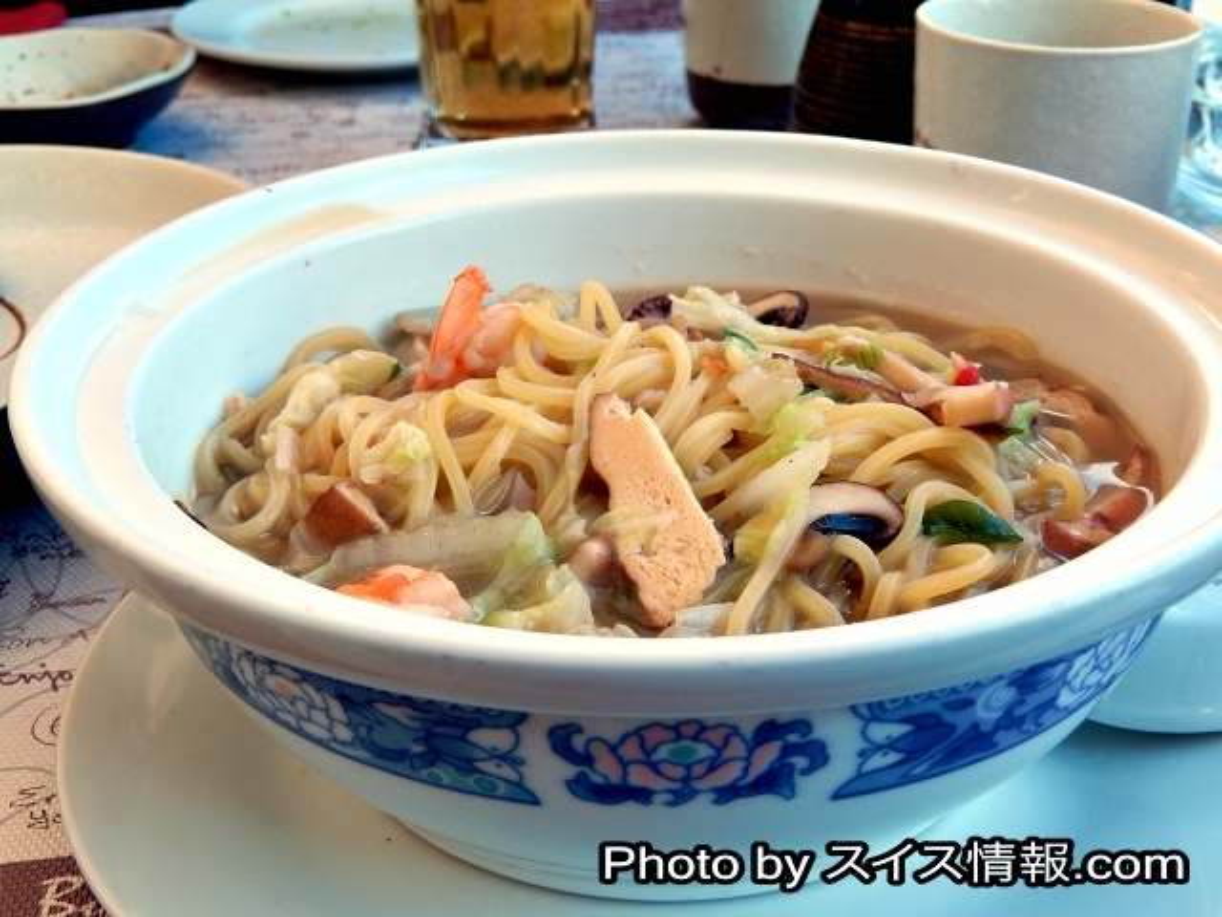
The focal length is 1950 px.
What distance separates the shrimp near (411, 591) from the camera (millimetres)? 321 mm.
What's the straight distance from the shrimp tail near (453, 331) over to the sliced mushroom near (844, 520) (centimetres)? 9.7 cm.
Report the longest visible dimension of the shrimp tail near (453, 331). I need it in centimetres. 2.7 cm.
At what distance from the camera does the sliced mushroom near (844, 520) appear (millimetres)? 355 mm.
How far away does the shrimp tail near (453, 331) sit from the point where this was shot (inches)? 15.9 in.
